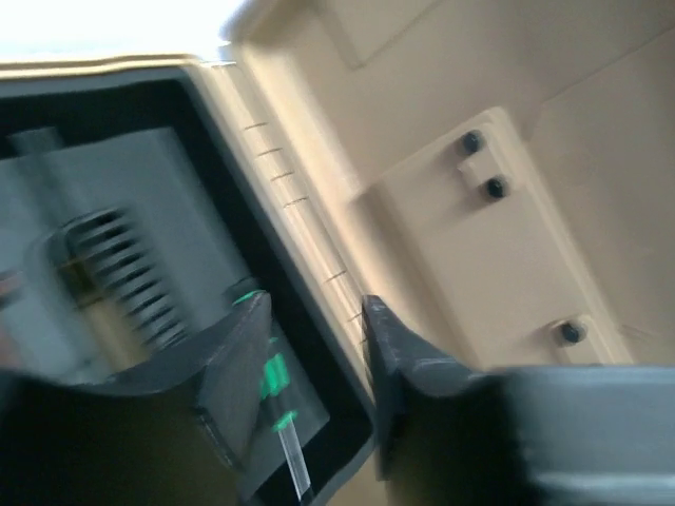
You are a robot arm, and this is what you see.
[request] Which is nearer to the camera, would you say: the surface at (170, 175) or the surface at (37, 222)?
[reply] surface at (37, 222)
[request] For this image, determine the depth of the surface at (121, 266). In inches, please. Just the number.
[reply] 7.9
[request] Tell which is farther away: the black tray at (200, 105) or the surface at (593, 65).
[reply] black tray at (200, 105)
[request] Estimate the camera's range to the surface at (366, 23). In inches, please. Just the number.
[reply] 9.9
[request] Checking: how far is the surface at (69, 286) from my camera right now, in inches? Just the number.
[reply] 8.7
